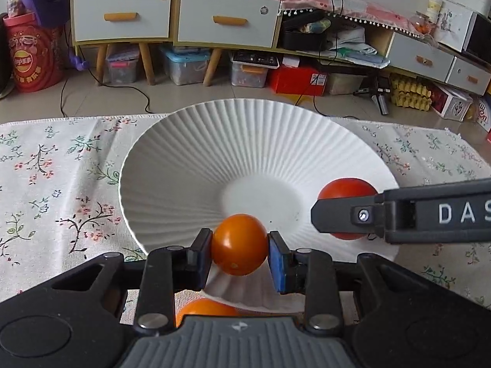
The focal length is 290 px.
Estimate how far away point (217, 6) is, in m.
0.916
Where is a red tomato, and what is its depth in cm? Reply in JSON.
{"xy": [359, 188], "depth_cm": 15.8}
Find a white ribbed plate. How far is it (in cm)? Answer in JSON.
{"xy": [210, 162], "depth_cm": 24.7}
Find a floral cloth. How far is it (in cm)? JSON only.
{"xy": [28, 206], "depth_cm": 20.0}
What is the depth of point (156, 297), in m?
0.070
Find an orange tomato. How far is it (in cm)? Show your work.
Pixel: (240, 239)
Edges: (239, 214), (239, 275)
Span in the image = 275 - 214 = 61 px
Actual span: about 3.1 cm
Depth = focal length * actual span / span in the image = 290 * 3.1 / 61 = 14.7 cm
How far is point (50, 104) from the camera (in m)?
0.917
